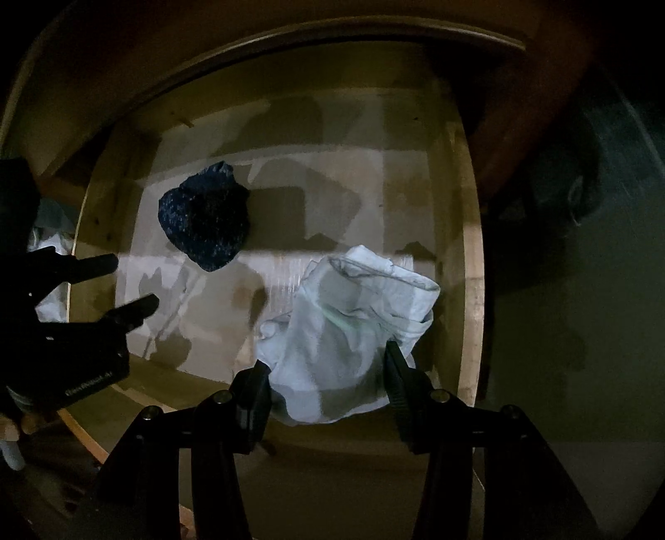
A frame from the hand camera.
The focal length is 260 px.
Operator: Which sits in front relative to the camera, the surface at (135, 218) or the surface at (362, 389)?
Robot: The surface at (362, 389)
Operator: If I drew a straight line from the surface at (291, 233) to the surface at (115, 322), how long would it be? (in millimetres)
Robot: 163 mm
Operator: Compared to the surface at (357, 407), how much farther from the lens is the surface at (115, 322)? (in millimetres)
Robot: 32 mm
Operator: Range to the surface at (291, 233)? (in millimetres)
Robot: 215 mm
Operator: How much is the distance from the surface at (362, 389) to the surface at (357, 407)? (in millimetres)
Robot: 10 mm
